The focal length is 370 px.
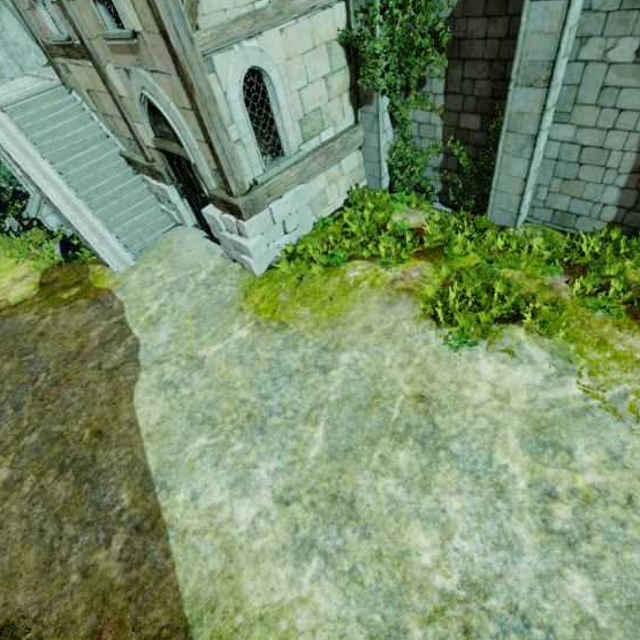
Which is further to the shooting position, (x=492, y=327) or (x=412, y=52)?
(x=412, y=52)

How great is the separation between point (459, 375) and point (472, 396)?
400 millimetres

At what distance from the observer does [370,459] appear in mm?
5568

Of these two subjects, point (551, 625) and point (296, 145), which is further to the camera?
point (296, 145)

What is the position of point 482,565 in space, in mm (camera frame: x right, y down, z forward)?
(1977, 2975, 4383)

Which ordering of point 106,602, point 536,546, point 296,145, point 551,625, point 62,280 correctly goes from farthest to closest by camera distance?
point 62,280
point 296,145
point 106,602
point 536,546
point 551,625

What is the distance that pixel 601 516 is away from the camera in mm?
4313

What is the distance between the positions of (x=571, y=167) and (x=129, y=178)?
11699 mm

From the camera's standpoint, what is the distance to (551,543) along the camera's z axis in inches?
170

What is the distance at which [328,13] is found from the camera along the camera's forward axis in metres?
7.73

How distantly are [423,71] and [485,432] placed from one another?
739 centimetres

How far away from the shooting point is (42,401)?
7.86 metres

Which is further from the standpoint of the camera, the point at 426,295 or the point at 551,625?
the point at 426,295

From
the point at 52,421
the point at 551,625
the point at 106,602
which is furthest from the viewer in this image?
the point at 52,421

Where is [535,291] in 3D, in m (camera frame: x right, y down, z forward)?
(3.93, -0.51, 6.61)

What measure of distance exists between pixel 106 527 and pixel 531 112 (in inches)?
393

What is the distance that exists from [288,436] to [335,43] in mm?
8307

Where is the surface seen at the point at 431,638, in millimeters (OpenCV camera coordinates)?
(1254, 3579, 4077)

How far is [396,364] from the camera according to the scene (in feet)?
21.5

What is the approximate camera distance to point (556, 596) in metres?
4.02

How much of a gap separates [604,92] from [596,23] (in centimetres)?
100

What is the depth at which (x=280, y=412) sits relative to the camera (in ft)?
21.2

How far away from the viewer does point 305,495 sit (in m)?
5.42
